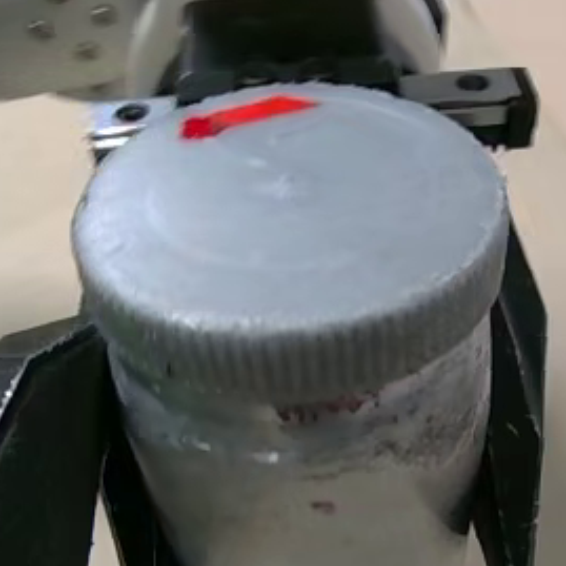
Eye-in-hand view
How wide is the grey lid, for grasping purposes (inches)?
1.6

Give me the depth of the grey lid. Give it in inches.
3.0

